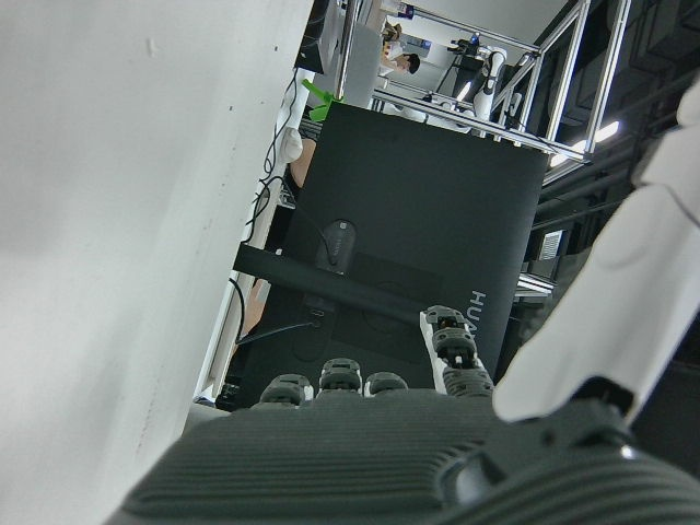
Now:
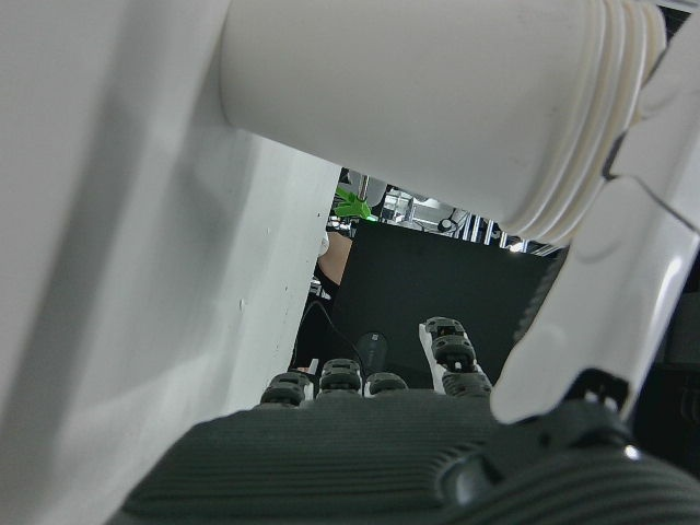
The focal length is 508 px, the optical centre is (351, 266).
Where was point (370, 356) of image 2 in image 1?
[337, 244]
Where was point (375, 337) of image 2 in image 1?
[344, 225]
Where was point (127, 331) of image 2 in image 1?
out of view
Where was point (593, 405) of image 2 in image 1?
on the gripper
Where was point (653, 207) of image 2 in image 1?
moved
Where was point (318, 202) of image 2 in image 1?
[277, 28]
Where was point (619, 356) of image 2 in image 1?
moved
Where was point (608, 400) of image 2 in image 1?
on the gripper
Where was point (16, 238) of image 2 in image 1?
out of view
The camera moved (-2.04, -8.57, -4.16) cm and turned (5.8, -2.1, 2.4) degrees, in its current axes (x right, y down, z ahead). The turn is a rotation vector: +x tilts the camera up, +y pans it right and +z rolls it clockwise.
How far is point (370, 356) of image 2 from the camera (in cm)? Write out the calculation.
Same point in image 1: (337, 244)
Lens distortion: small
Corrected for the turn = (337, 244) rotated by (-5.8, 2.1, -2.4) degrees = (356, 296)
Parallax in y = 296 - 356 = -60 px
Pixels from centre = 296 - 266 = 30 px
Depth = (focal length × move down - pixels from centre × move ahead) / parallax = (508 × (-8.57) - 30 × (-4.16)) / (-60) = (-4353.56 - (-124.8)) / (-60) = -4228.76 / (-60) = 70.5 cm
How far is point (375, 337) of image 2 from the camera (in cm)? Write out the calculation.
Same point in image 1: (344, 225)
Lens distortion: small
Corrected for the turn = (344, 225) rotated by (-5.8, 2.1, -2.4) degrees = (362, 276)
Parallax in y = 276 - 337 = -61 px
Pixels from centre = 276 - 266 = 10 px
Depth = (focal length × move down - pixels from centre × move ahead) / parallax = (508 × (-8.57) - 10 × (-4.16)) / (-61) = (-4353.56 - (-41.6)) / (-61) = -4311.96 / (-61) = 70.7 cm
